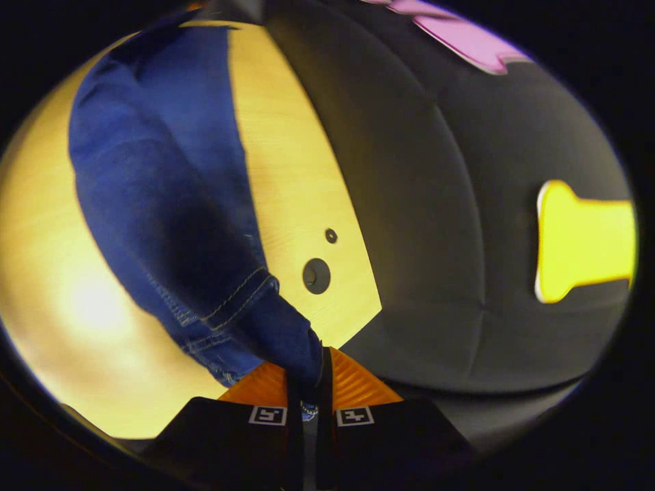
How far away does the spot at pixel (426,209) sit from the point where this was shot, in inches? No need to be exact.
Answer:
around 11in
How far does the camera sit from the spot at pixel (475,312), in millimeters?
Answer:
around 255mm
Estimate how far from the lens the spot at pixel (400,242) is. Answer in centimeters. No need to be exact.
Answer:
around 34cm
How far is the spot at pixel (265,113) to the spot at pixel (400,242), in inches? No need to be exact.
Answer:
around 13in
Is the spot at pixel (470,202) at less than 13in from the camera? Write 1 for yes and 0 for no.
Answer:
1
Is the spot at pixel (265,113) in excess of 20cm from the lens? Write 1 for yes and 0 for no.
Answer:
1
